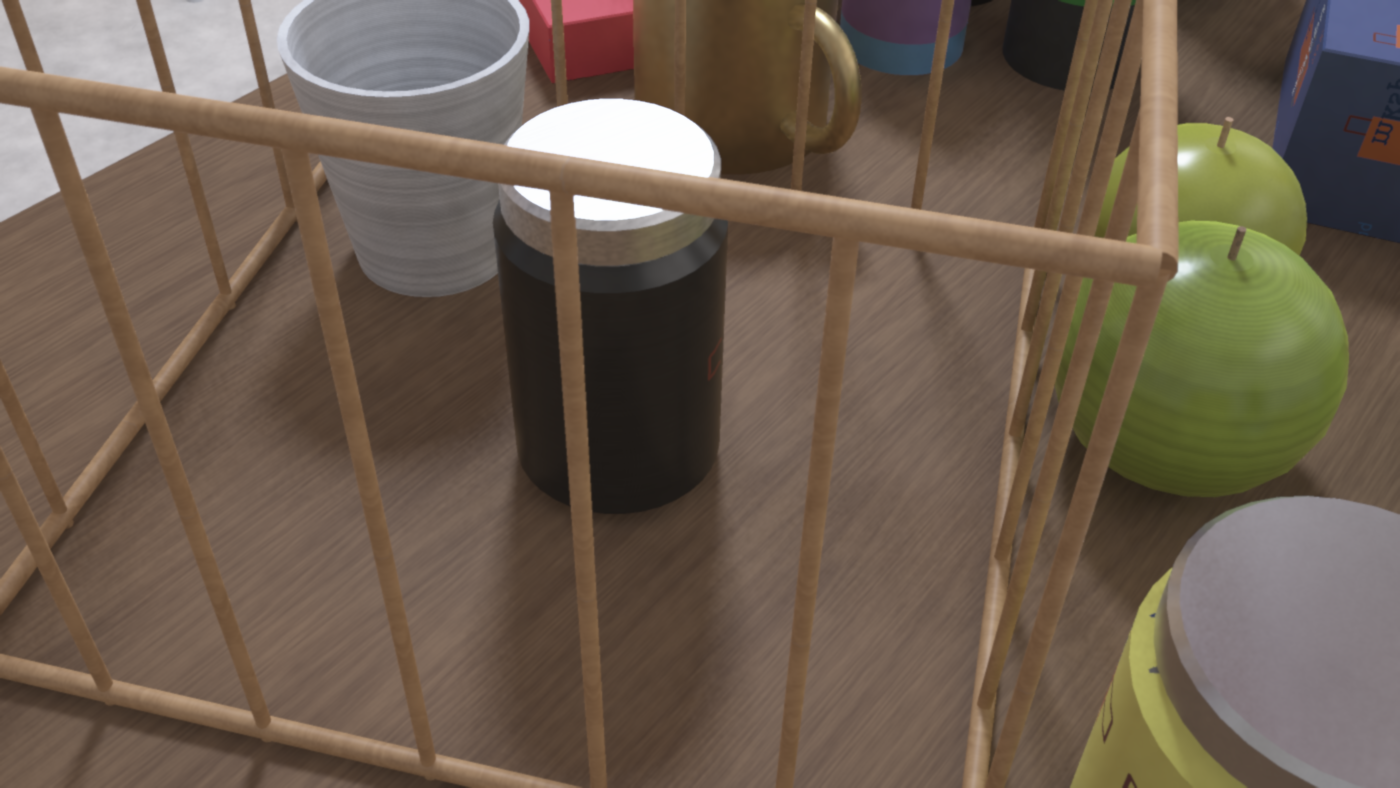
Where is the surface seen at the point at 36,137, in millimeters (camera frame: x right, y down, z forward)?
(-778, -301, 1642)

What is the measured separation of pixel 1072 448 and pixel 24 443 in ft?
1.031

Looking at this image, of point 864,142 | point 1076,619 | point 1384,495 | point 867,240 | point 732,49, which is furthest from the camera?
point 864,142

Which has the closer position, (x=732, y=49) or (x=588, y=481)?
(x=588, y=481)

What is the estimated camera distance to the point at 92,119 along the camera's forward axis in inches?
65.79

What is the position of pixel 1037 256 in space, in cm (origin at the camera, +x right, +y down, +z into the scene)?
(4.9, -2.0, 20.4)

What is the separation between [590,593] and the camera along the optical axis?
0.949 ft

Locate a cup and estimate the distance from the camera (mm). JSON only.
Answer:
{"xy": [408, 52], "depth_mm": 498}

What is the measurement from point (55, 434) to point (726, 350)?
0.718 ft

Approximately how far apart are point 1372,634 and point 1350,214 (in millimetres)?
304

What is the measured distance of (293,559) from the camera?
41.2 cm

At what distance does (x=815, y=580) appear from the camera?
27.0 centimetres

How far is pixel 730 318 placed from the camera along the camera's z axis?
492mm

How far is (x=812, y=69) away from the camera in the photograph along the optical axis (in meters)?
0.537

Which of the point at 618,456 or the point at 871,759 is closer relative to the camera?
the point at 871,759

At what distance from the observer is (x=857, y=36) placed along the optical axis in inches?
23.99

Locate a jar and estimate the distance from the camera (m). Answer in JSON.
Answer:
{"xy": [625, 313], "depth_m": 0.364}

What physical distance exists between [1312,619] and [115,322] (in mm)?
238

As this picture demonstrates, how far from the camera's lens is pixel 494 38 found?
485 mm
